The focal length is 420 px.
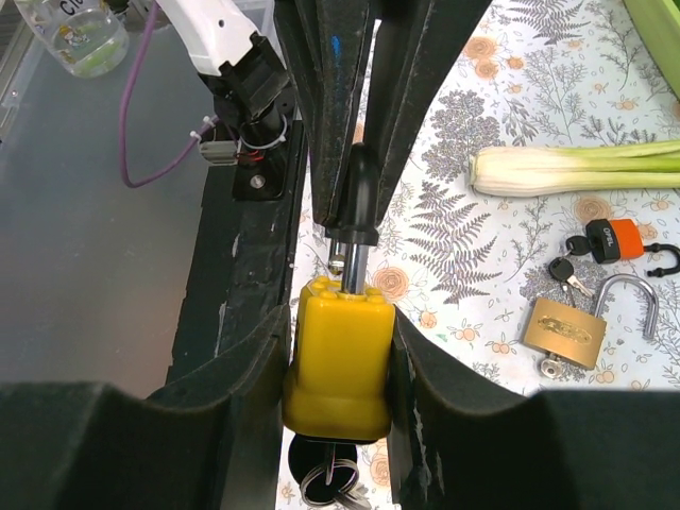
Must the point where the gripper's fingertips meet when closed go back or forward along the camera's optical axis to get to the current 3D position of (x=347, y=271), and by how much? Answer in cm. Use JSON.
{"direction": "back", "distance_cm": 3.9}

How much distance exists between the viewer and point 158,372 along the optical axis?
1.544ft

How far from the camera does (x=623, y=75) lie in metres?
0.518

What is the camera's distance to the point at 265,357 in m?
0.096

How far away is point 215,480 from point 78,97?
0.797m

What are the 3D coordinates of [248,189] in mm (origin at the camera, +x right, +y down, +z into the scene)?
(-119, -90, 539)

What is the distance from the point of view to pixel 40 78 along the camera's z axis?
712mm

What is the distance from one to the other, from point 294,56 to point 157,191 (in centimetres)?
49.6

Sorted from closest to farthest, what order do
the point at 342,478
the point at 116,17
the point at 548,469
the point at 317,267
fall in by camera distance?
the point at 548,469, the point at 342,478, the point at 317,267, the point at 116,17

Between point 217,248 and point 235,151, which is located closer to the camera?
point 217,248

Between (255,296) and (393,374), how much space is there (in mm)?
396

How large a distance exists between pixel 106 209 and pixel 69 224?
0.057 metres

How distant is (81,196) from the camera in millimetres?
594

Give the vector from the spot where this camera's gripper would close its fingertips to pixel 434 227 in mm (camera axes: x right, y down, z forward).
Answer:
(109, -56, 332)

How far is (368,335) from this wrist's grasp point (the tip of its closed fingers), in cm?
4.6

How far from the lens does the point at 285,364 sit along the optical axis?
12.3 centimetres

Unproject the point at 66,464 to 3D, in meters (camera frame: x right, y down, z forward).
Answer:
(-0.022, 0.016, 0.033)

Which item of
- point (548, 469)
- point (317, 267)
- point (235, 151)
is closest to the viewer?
point (548, 469)

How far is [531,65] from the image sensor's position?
21.55 inches

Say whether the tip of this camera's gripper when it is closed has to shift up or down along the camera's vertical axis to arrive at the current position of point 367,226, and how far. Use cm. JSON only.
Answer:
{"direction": "up", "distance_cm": 2.8}

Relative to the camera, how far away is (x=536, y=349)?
0.409 m

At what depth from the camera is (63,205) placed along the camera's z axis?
0.593 metres

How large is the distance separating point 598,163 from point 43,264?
0.698 metres

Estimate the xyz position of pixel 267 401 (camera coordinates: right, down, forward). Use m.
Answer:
(-0.017, 0.033, 0.097)

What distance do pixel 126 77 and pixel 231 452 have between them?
76.8 centimetres
